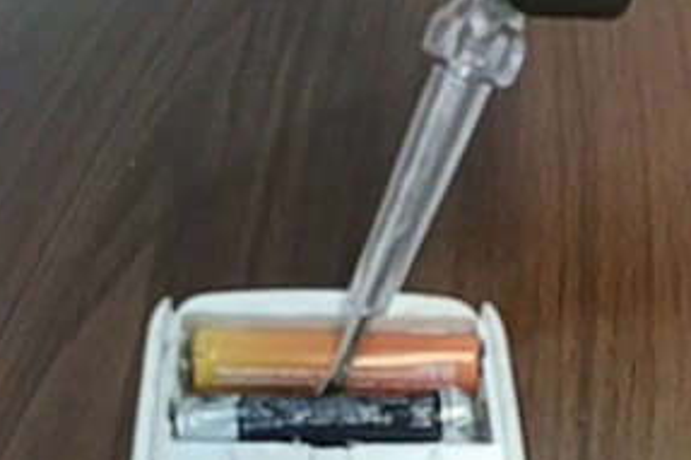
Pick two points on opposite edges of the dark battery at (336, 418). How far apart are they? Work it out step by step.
Actual size: about 4.2 cm
Edges: (174, 422), (475, 416)
Size in the image = sqrt((475 - 174)^2 + (422 - 416)^2) = 301 px
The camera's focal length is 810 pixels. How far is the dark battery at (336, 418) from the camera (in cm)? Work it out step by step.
Depth = focal length * actual size / size in the image = 810 * 4.2 / 301 = 11.3 cm
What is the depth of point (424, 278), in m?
0.15
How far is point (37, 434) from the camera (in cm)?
15.1
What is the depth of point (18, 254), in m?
0.18
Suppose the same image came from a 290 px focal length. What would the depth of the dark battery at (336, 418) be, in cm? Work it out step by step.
Depth = focal length * actual size / size in the image = 290 * 4.2 / 301 = 4.0 cm
